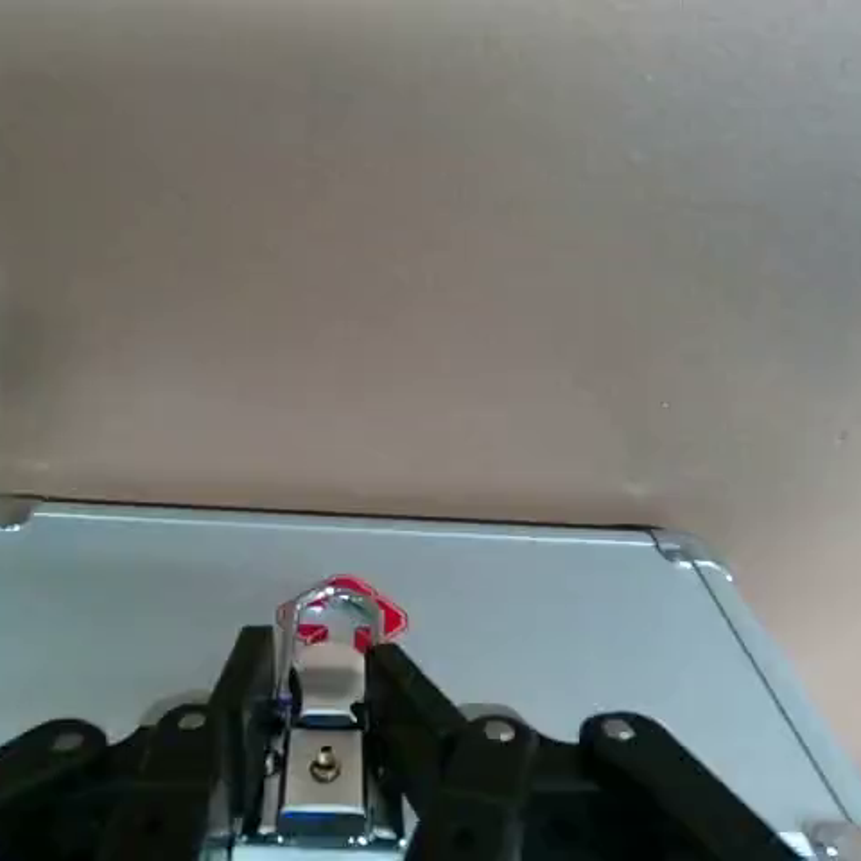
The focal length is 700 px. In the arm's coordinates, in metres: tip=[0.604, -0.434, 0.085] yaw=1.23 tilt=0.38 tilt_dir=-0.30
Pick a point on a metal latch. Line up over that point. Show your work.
Metal latch: pixel (329, 702)
Where the gripper would land: (330, 666)
Offset right in the picture ≈ 0.000 m
Offset up in the picture ≈ -0.004 m
Picture right, in the arm's axes = (cos(yaw), sin(yaw)) = (cos(1.23), sin(1.23)) = (0.334, 0.942)
Picture up, in the arm's axes = (-sin(yaw), cos(yaw)) = (-0.942, 0.334)
Move = offset right × picture right + offset up × picture up = 0.000 × (0.334, 0.942) + (-0.004) × (-0.942, 0.334) = (0.004, -0.001) m
Target = tip + move = (0.604, -0.434) + (0.004, -0.001) = (0.608, -0.435) m
Distance to move = √(0.004² + (-0.001)²) = 0.004 m
Lined up before the move (within 0.02 m)? 0.004 < 0.02, so yes
